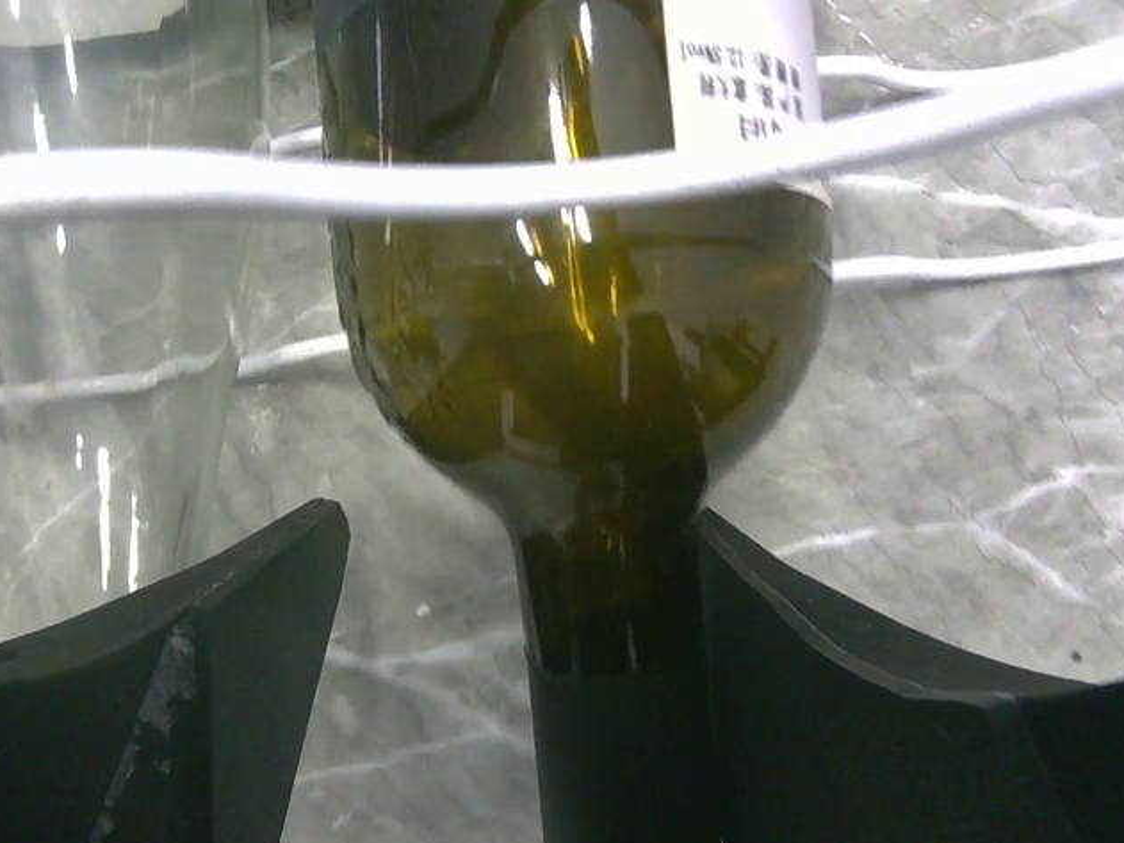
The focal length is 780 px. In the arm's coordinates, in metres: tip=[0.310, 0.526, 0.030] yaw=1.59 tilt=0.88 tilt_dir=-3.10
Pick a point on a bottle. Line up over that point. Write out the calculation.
Bottle: at (585, 339)
Where the gripper would land: (504, 521)
Gap right in the picture ≈ 0.015 m
Gap up in the picture ≈ 0.029 m
Picture right, in the arm's axes = (cos(yaw), sin(yaw)) = (cos(1.59), sin(1.59)) = (-0.019, 1.000)
Picture up, in the arm's axes = (-sin(yaw), cos(yaw)) = (-1.000, -0.019)
Move = gap right × picture right + gap up × picture up = 0.015 × (-0.019, 1.000) + 0.029 × (-1.000, -0.019) = (-0.029, 0.014) m
New position = tip + move = (0.310, 0.526) + (-0.029, 0.014) = (0.281, 0.540) m
Length of the move = √((-0.029)² + 0.014²) = 0.032 m
Already lined up (within 0.02 m)? 0.032 ≥ 0.02, so no
